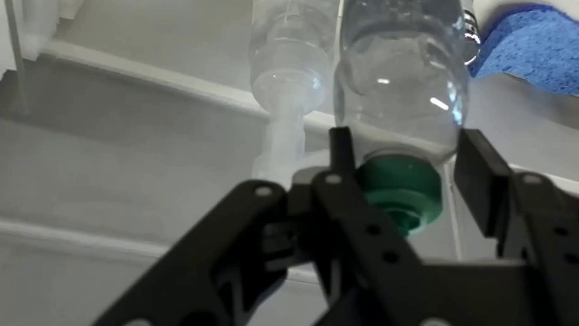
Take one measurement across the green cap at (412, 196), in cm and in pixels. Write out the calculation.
Real span ≈ 2.8 cm
Opposite edges: (374, 157), (435, 219)
Span in pixels = √((435 - 374)² + (219 - 157)²) = 87 px
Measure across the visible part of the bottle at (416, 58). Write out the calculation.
Real span ≈ 4.6 cm
Opposite edges: (340, 54), (462, 61)
Span in pixels = √((462 - 340)² + (61 - 54)²) = 122 px
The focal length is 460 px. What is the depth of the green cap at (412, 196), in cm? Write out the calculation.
Distance = focal length · real span / span in pixels = 460 · 2.8 / 87 = 14.8 cm
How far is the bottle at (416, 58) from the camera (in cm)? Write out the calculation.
Distance = focal length · real span / span in pixels = 460 · 4.6 / 122 = 17.3 cm
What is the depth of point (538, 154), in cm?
37.3
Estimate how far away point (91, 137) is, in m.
0.249
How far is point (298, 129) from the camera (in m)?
0.217
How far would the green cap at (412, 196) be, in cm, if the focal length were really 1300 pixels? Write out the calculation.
Distance = focal length · real span / span in pixels = 1300 · 2.8 / 87 = 41.8 cm
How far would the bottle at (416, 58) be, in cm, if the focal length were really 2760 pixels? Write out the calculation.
Distance = focal length · real span / span in pixels = 2760 · 4.6 / 122 = 104.1 cm
